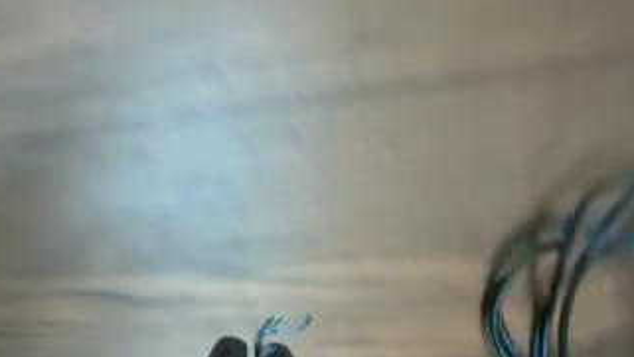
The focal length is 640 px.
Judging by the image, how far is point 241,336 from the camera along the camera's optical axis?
313mm

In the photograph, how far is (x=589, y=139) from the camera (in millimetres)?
389

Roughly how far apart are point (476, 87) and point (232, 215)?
0.155 metres

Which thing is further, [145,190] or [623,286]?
[623,286]

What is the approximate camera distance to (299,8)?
1.072 feet

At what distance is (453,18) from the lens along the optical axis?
1.178 ft

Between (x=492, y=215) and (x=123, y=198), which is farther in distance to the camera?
(x=492, y=215)

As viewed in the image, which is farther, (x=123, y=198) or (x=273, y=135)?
(x=273, y=135)

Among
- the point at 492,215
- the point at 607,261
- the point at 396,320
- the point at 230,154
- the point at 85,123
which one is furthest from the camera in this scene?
the point at 607,261

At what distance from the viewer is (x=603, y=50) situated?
1.295 ft

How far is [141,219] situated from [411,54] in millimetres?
167

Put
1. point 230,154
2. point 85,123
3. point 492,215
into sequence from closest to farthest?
point 85,123 → point 230,154 → point 492,215

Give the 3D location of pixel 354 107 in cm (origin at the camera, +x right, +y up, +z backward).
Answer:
(1.9, 3.7, -33.6)

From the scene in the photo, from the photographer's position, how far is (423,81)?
1.151 ft

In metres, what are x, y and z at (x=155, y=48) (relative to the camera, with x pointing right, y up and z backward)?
(-0.078, 0.063, -0.300)

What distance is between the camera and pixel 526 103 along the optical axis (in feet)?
1.228

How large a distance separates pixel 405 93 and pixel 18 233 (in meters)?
0.206

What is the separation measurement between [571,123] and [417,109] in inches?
3.95

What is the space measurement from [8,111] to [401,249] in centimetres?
20.6

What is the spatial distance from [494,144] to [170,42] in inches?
7.33

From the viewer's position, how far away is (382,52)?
34.3cm

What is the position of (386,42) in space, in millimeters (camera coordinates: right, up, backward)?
(36, 73, -344)

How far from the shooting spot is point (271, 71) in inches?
12.63
